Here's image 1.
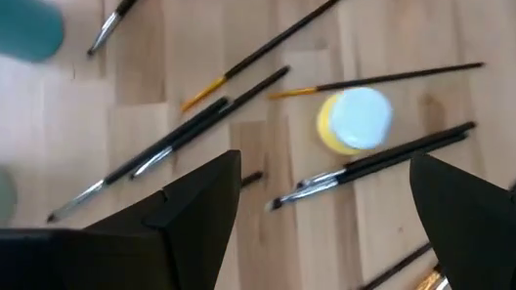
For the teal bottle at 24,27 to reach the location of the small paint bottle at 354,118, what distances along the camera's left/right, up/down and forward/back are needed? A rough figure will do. right 202 millimetres, down 59 millimetres, back 67 millimetres
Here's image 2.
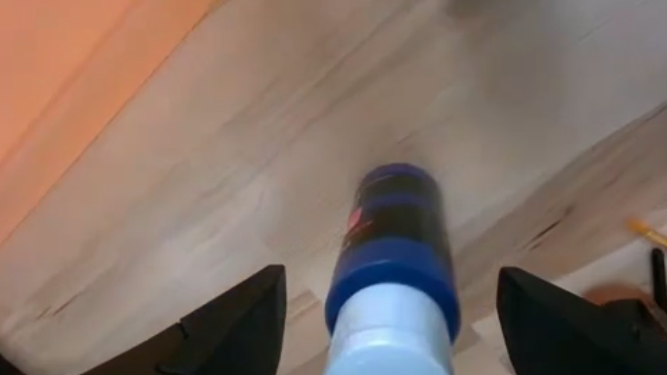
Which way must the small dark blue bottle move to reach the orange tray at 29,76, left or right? left
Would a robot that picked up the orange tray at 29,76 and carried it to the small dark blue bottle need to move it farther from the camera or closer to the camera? closer
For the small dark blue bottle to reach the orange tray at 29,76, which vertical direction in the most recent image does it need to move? up
